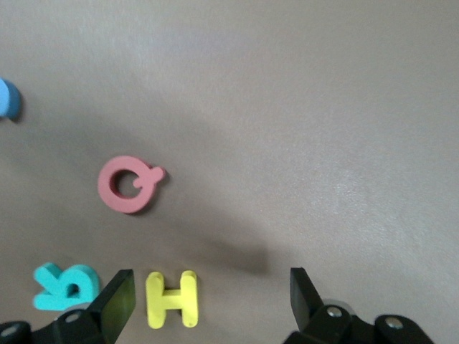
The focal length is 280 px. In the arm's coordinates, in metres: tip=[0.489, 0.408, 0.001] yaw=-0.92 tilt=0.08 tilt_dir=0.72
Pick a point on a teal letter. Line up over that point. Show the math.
Teal letter: at (67, 285)
Where the gripper would land: (213, 270)
Gap right in the picture ≈ -0.086 m
Gap up in the picture ≈ -0.005 m
Picture right, in the arm's axes = (cos(yaw), sin(yaw)) = (cos(-0.92), sin(-0.92)) = (0.606, -0.796)
Picture up, in the arm's axes = (-sin(yaw), cos(yaw)) = (0.796, 0.606)
Move = gap right × picture right + gap up × picture up = -0.086 × (0.606, -0.796) + (-0.005) × (0.796, 0.606) = (-0.056, 0.065) m
Target = tip + move = (0.489, 0.408) + (-0.056, 0.065) = (0.433, 0.473) m
Length of the move = √((-0.056)² + 0.065²) = 0.086 m
Lined up before moving (within 0.02 m)? 0.086 ≥ 0.02, so no
